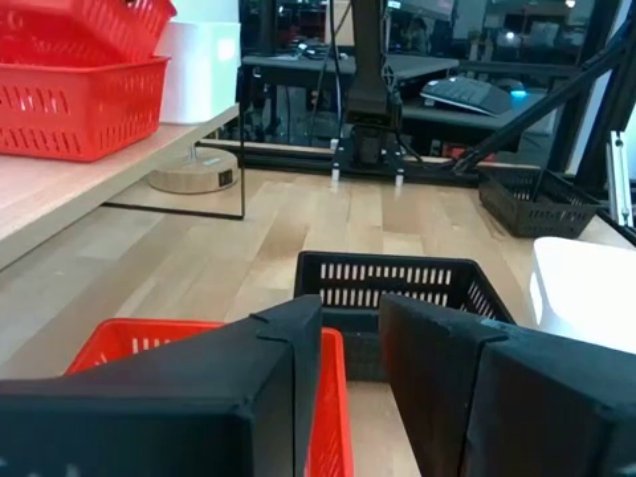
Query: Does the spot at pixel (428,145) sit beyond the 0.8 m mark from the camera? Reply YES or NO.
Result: YES.
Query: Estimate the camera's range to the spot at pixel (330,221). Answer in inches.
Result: 25.4 in.
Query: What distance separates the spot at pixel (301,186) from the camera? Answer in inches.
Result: 31.3 in.
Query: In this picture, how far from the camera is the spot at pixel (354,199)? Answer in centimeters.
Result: 73.0 cm.
